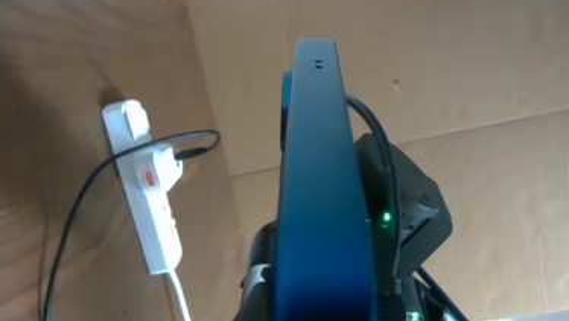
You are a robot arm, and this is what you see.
**Question:** Okay, how far behind point (5,253) does point (479,312) sit? Answer in inches. Round it.
**Answer:** 24 in

**Question:** What's the depth to point (341,160)? Answer in inches. Round it.
**Answer:** 4 in

**Question:** What distance is point (46,235) from the camera at? Answer in inches. Round it.
**Answer:** 17 in

**Question:** Tell me if point (473,215) is nearer to the camera than 60 in. Reply YES or NO.
**Answer:** YES

